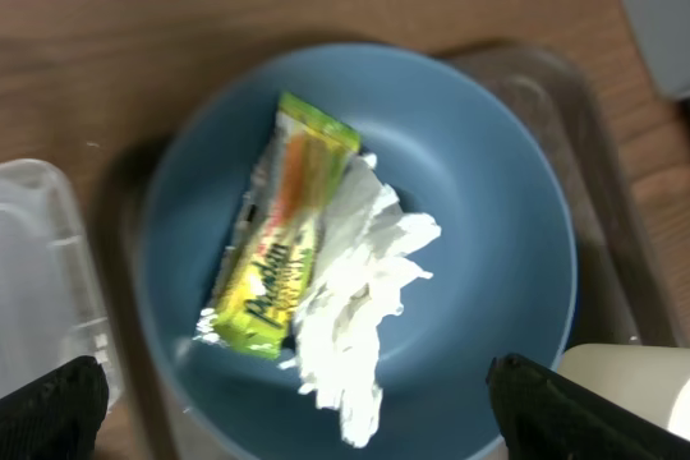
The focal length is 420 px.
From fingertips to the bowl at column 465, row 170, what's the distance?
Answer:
6.8 in
